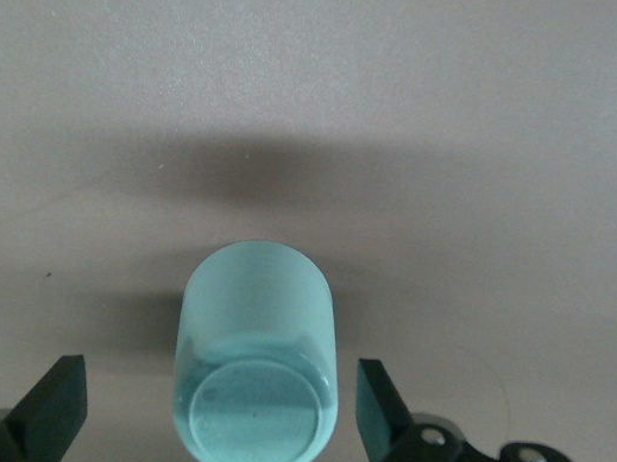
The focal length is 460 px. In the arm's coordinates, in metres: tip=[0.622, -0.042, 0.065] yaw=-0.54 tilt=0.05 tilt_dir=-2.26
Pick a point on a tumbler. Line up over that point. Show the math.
Tumbler: pixel (253, 380)
Going straight down, the gripper lands at: (225, 369)
Gap right in the image ≈ 0.009 m
Gap up in the image ≈ 0.006 m, ignoring height (the point only appears below the landing spot because of the viewpoint)
Image right, in the arm's axes = (cos(yaw), sin(yaw)) = (cos(-0.54), sin(-0.54)) = (0.858, -0.514)
Image up, in the arm's axes = (-sin(yaw), cos(yaw)) = (0.514, 0.858)
Move = gap right × image right + gap up × image up = 0.009 × (0.858, -0.514) + 0.006 × (0.514, 0.858) = (0.011, 0.001) m
New position = tip + move = (0.622, -0.042) + (0.011, 0.001) = (0.633, -0.041) m
Distance to move = √(0.011² + 0.001²) = 0.011 m
Lined up before the move (within 0.02 m)? 0.011 < 0.02, so yes
